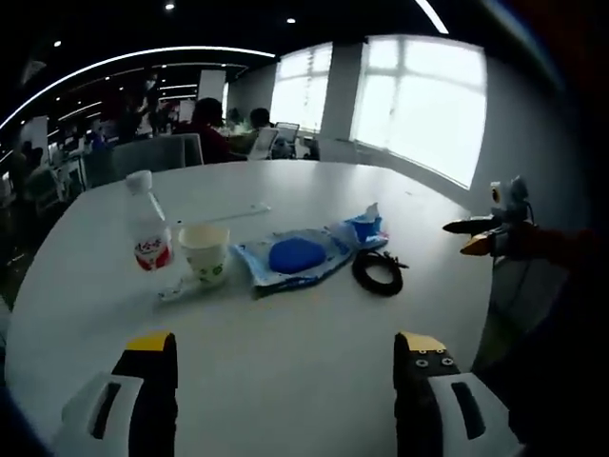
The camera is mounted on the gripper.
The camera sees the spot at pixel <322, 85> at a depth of 2.859 meters.
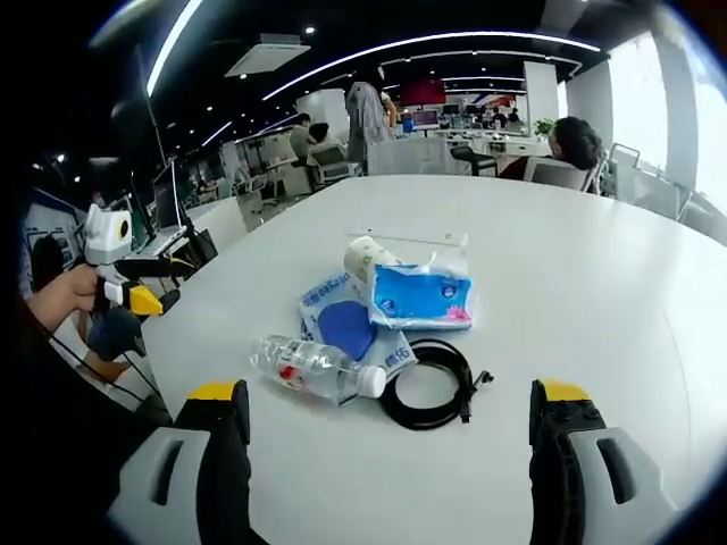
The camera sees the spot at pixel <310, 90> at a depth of 4.508 meters.
